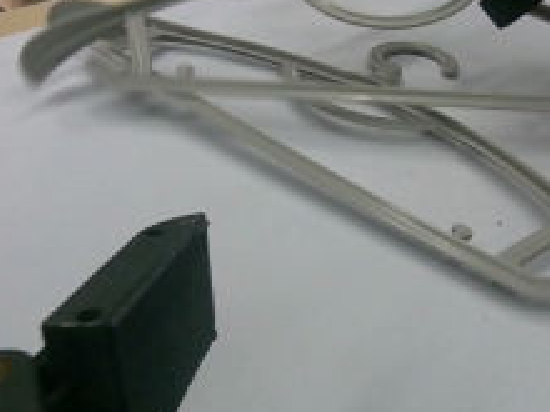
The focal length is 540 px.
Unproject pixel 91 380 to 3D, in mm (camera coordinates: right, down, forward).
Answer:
(-22, 22, 71)

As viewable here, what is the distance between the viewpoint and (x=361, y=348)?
0.21 metres

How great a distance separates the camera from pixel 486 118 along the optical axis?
336mm

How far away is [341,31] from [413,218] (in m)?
0.23

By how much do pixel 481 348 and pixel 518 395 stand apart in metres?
0.02

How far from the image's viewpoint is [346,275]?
24.2 cm

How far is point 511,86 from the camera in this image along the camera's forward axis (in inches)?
14.41

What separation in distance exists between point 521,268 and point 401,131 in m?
0.12

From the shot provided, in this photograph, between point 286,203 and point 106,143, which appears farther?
point 106,143

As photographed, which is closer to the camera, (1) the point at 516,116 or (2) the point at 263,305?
(2) the point at 263,305

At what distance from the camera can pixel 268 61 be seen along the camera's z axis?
37.8 centimetres

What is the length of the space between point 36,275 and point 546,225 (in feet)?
0.76

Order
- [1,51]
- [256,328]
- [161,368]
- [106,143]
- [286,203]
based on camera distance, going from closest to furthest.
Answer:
[161,368] → [256,328] → [286,203] → [106,143] → [1,51]

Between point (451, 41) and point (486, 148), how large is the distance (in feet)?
0.52

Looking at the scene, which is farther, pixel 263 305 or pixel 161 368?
pixel 263 305

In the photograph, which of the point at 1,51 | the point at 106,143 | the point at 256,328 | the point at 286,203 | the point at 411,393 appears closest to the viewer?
the point at 411,393

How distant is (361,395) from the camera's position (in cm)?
19.9

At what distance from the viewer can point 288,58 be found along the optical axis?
1.226ft

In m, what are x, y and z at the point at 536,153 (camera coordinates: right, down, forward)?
(0.158, -0.032, 0.308)

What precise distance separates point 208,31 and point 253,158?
0.542 feet

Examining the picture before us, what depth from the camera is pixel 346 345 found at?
21.5cm

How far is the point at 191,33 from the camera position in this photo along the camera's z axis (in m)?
0.40

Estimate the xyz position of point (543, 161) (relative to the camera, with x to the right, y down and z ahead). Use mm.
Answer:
(160, -27, 302)
